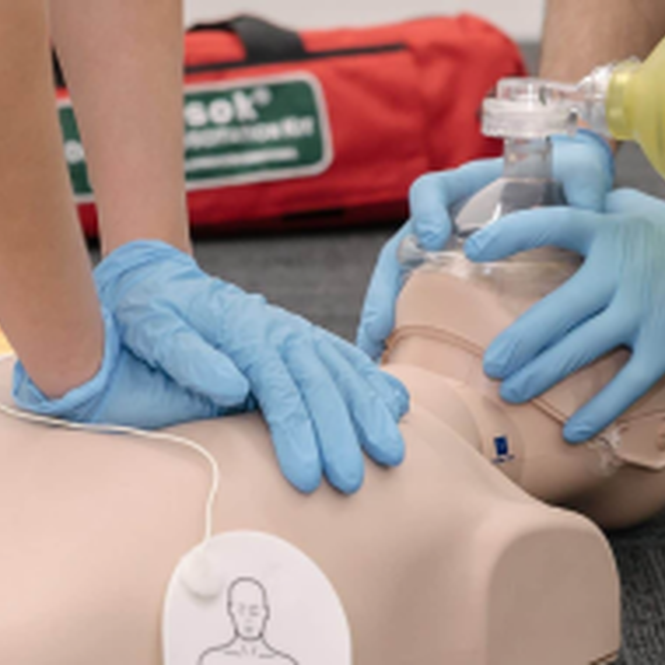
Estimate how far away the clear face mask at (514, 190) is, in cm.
120.0
